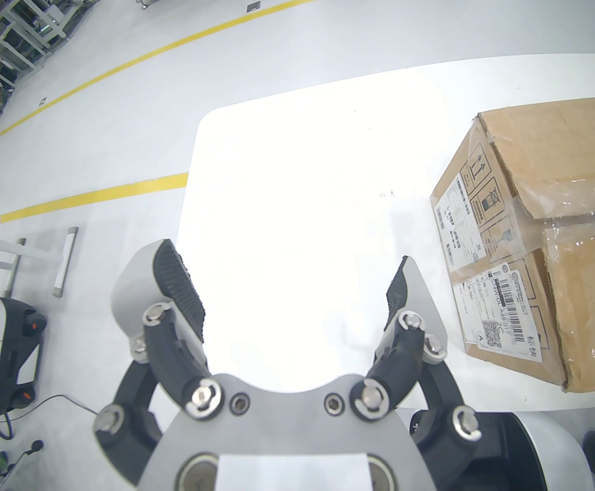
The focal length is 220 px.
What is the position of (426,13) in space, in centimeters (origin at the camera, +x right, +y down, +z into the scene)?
(82.7, -141.8, 119.7)

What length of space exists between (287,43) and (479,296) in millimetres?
1845

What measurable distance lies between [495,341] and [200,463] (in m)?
0.291

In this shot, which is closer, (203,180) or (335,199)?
(335,199)

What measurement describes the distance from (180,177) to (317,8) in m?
1.516

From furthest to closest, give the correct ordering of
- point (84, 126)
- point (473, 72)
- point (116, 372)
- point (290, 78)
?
point (84, 126)
point (290, 78)
point (116, 372)
point (473, 72)

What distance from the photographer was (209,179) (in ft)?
1.560

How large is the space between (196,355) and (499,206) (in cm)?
26.2

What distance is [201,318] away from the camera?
4.37 inches

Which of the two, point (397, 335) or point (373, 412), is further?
point (397, 335)

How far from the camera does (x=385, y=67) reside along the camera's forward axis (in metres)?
1.166

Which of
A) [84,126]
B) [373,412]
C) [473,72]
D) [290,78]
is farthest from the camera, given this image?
[84,126]

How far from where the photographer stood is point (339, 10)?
1372 millimetres

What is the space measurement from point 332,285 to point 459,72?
0.473 metres

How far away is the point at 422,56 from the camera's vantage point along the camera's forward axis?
44.32 inches

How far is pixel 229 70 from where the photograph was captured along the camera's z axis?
1475mm

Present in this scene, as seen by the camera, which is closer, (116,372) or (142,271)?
(142,271)

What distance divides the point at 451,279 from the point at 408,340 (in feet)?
0.959

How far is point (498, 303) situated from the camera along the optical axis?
0.207 metres

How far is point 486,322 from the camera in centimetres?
22.9

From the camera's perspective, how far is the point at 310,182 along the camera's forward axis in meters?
0.411

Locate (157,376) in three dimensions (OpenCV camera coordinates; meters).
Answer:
(-0.042, 0.041, 0.068)

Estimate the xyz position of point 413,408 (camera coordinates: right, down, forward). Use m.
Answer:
(0.168, 0.218, 0.285)
